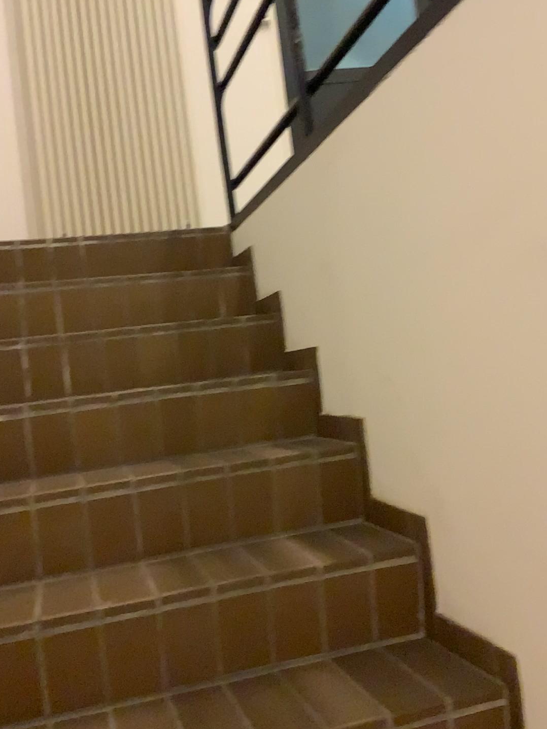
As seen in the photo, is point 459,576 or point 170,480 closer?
point 459,576

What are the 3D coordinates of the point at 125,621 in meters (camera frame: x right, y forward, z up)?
(-0.27, 1.49, -0.46)

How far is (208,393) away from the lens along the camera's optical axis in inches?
82.9

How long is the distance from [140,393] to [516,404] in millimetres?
1101

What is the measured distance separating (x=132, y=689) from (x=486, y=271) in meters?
0.97

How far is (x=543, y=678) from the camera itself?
129 centimetres

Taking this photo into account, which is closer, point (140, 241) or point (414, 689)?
point (414, 689)

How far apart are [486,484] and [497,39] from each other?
0.73 meters

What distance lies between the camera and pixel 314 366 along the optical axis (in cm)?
217

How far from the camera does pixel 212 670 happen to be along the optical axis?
1.55 m

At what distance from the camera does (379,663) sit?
152 centimetres

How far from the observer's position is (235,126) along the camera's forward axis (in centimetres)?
395

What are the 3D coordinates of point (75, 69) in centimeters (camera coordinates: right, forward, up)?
(-99, 400, 147)

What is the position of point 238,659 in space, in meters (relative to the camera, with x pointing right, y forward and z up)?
(-0.06, 1.56, -0.55)

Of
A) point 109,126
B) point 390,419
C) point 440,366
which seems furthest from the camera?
point 109,126

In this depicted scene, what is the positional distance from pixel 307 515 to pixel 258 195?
1253 mm

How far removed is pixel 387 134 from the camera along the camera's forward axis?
162 cm

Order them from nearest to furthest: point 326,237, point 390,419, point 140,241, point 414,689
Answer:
point 414,689 < point 390,419 < point 326,237 < point 140,241

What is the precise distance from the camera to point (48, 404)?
2091 mm

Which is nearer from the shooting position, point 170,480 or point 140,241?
point 170,480

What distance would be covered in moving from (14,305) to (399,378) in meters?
1.37

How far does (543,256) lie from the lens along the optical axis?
1155mm

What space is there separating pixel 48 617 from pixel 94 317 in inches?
47.4
